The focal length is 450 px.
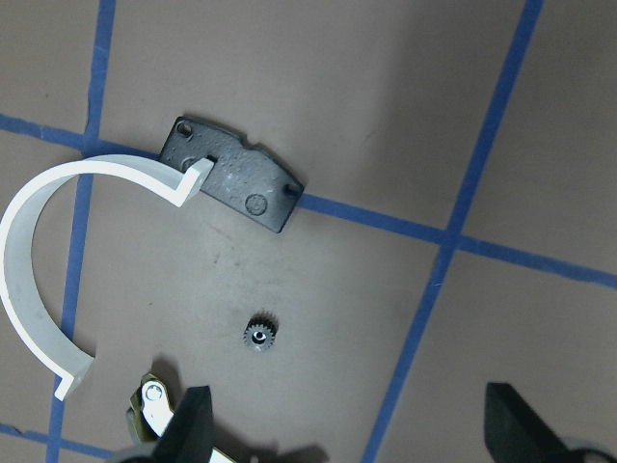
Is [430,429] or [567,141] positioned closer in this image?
[567,141]

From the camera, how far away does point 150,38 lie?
10.57 inches

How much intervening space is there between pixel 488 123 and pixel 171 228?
0.21 m

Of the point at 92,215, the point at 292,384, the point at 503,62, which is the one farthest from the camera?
the point at 292,384

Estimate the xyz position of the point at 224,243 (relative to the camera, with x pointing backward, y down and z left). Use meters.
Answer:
(-0.303, 0.007, 0.059)

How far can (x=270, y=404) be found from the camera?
335 millimetres

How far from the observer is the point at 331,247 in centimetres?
30.0

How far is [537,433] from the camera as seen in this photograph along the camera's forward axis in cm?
11.4

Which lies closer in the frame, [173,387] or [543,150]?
[543,150]

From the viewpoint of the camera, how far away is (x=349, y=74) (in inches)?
10.59

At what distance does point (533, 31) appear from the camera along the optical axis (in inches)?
10.14

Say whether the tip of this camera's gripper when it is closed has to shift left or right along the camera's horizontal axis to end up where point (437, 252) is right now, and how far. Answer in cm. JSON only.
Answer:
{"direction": "right", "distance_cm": 7.1}

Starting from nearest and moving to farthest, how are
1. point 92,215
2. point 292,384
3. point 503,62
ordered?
point 503,62 < point 92,215 < point 292,384

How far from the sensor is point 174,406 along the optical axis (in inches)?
13.37

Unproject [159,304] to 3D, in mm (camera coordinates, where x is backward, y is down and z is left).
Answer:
(-317, 50, 107)

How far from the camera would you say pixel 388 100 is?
10.71 inches

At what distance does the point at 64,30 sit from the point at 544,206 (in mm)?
317

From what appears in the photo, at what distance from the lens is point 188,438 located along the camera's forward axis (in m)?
0.12

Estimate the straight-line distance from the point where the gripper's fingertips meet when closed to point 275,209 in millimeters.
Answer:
148

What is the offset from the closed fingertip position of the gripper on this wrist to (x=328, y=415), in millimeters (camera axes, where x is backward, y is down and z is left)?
(-175, 79, 0)

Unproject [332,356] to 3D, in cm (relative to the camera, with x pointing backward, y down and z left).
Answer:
(-32.2, 8.9, -1.5)

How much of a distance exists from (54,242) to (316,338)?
0.19 meters

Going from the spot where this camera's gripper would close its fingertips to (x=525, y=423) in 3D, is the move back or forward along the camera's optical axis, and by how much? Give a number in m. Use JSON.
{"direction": "back", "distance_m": 0.042}

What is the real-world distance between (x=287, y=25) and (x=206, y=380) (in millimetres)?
250

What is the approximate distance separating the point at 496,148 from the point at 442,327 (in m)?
0.12

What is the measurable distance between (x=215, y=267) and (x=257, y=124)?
0.331 ft
